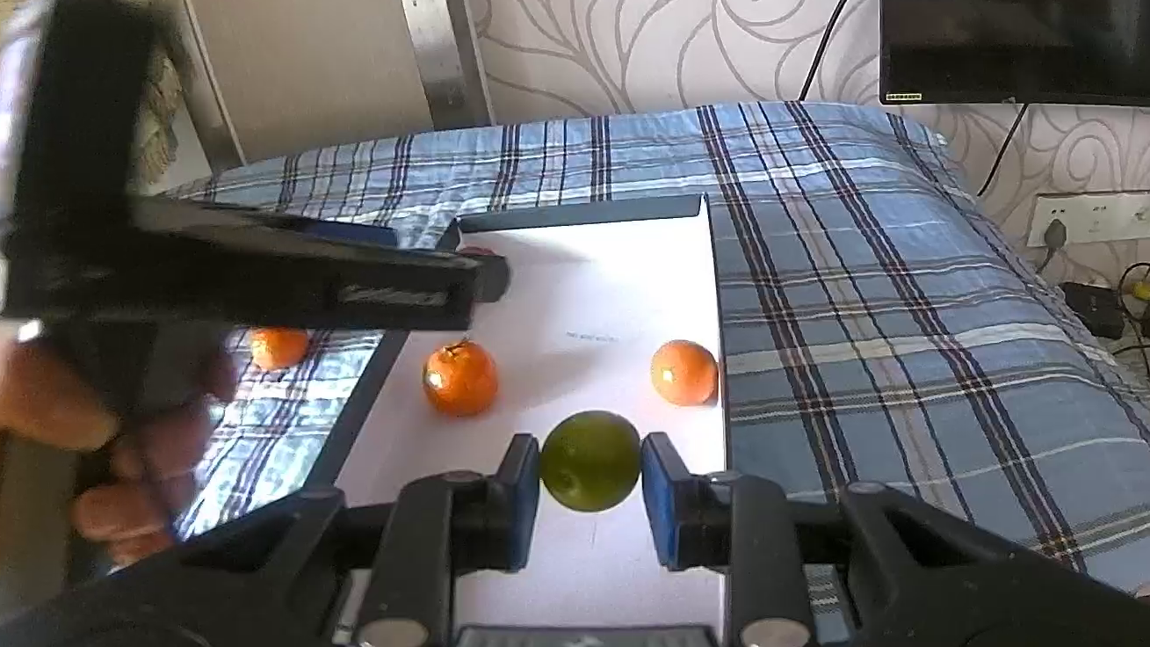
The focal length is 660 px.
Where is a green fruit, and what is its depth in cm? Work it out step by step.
Location: (589, 459)
Edges: (590, 410), (590, 512)
Apparent size = 512 - 410 = 102 px
Physical size ≈ 2.4 cm
Depth = focal length · physical size / apparent size = 660 · 2.4 / 102 = 15.5 cm
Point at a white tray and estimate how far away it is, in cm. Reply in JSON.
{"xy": [620, 294], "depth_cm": 39.6}
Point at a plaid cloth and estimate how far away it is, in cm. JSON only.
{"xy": [857, 312], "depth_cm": 35.5}
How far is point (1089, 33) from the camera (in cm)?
54.9
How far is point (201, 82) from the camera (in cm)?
70.0
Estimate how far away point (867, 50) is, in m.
0.683
